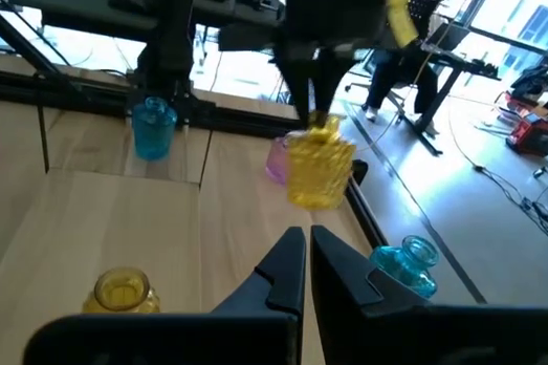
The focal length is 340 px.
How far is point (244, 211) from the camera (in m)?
0.564
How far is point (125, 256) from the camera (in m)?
0.381
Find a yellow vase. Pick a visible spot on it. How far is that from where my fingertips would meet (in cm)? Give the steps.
Where the fingertips would meet: pixel (307, 241), depth ≈ 10.9 cm
Yellow vase: pixel (321, 152), depth ≈ 35.0 cm
Ahead = object depth - fingertip depth = 35.0 - 10.9 = 24.1 cm
Right of the fingertips ≈ 3.7 cm
Down from the fingertips ≈ -5.0 cm
Straight-line distance = √(ahead² + right² + down²) = √(24.1² + 3.7² + (-5.0)²) = 24.9 cm
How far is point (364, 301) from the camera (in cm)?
6.1
